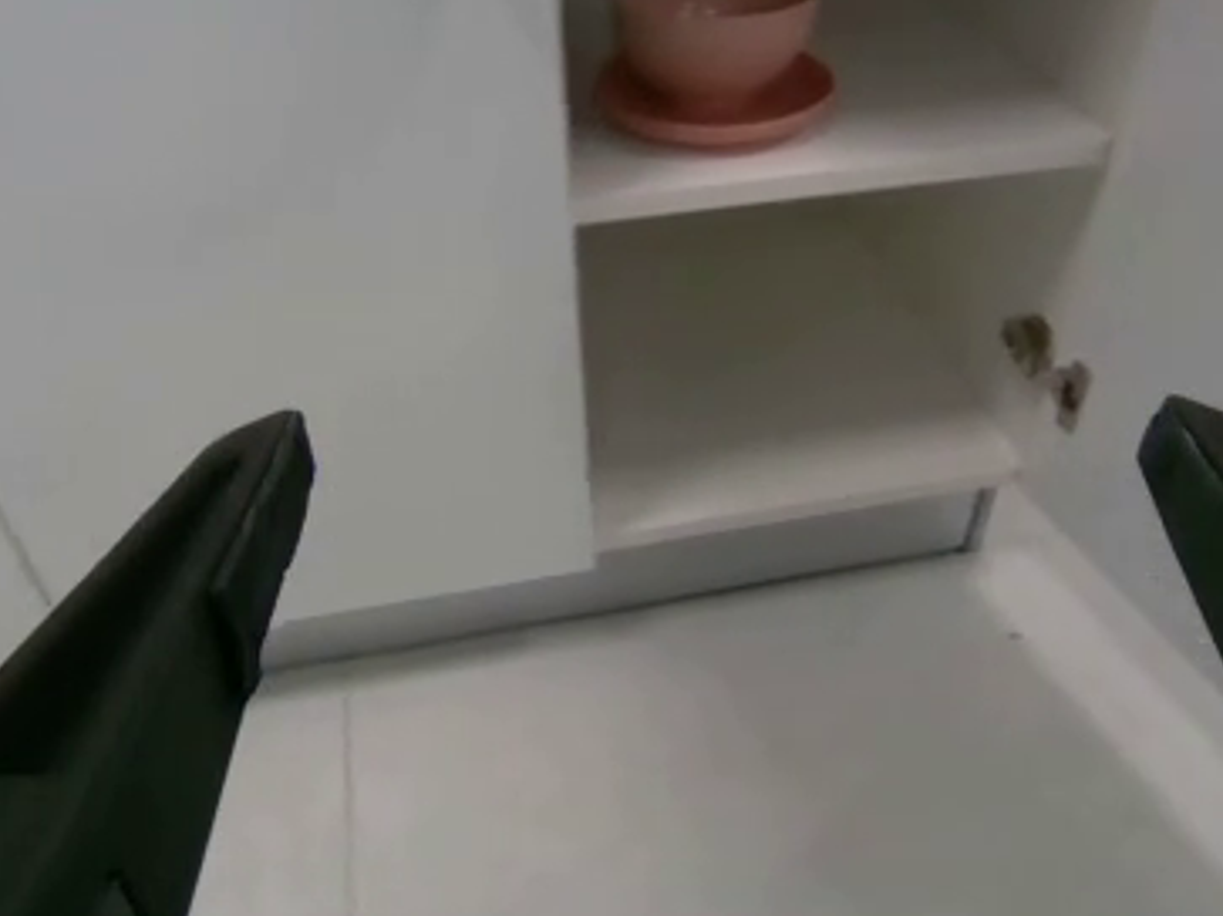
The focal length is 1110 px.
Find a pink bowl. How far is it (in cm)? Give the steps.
Pixel: (722, 45)
Edge pixels: (621, 37), (806, 37)
Size in the image = 806 - 621 = 185 px
Physical size ≈ 11.9 cm
Depth = focal length * physical size / size in the image = 1110 * 11.9 / 185 = 71.4 cm
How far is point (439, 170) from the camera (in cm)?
61.0
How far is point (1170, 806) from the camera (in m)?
0.80
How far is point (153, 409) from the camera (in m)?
0.67
